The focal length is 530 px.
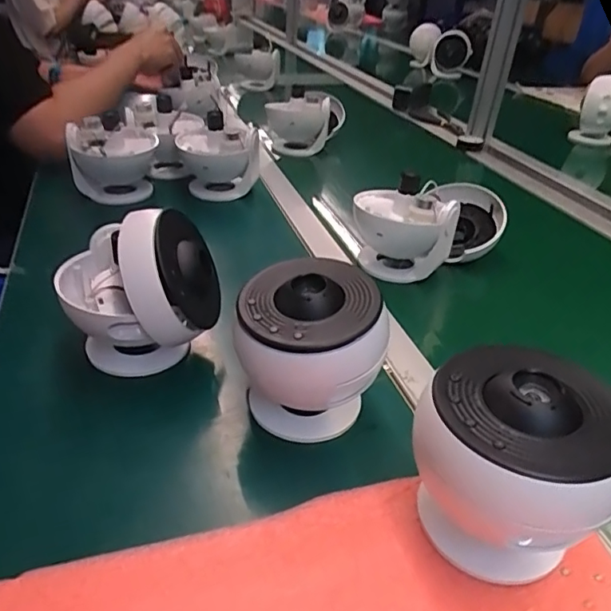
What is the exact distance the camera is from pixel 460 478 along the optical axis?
0.900 feet

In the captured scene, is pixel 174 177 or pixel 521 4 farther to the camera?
pixel 521 4

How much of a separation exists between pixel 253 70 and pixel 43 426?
1.10 meters

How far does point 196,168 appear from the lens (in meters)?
0.79

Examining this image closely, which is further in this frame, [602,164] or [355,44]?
[355,44]

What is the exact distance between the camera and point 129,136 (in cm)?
75.3

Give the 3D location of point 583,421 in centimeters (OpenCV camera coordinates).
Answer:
(14.6, 6.1, 27.4)

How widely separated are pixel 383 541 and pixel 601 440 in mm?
145

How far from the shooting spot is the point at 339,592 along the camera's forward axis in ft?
0.99

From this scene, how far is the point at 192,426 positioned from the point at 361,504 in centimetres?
14.9

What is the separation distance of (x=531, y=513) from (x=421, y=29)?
71.05 inches

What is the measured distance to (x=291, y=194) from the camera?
1039 mm

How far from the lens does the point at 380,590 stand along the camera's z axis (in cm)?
30.3

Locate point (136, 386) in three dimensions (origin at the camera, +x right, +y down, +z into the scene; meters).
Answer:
(-0.146, 0.070, 0.451)

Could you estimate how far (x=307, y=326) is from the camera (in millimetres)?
355

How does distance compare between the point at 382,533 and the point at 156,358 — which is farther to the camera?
the point at 156,358

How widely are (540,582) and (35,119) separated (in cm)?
79.9

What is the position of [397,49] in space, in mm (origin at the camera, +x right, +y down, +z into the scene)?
(410, -1143, 2388)

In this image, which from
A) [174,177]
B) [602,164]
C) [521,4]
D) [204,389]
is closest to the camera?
[204,389]

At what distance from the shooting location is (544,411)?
0.27 m

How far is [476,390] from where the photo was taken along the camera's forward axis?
0.29 meters

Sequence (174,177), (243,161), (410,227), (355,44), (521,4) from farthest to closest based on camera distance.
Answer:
(355,44) > (521,4) > (174,177) > (243,161) > (410,227)

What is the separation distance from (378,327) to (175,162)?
56.6cm
